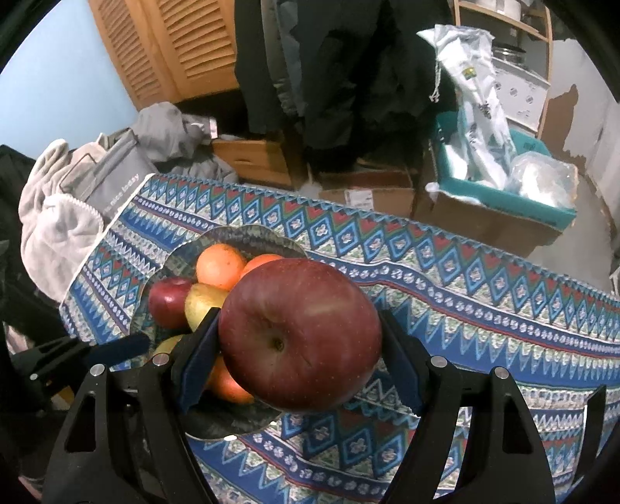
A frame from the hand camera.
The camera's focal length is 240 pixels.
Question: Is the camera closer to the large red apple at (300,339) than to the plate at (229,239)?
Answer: yes

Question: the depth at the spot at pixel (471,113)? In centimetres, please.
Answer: 30 cm

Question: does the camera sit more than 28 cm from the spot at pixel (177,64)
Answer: yes

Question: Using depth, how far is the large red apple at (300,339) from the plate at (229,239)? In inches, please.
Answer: 9 in

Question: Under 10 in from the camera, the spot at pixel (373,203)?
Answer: no

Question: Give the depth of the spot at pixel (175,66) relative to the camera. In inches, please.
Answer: 21 in

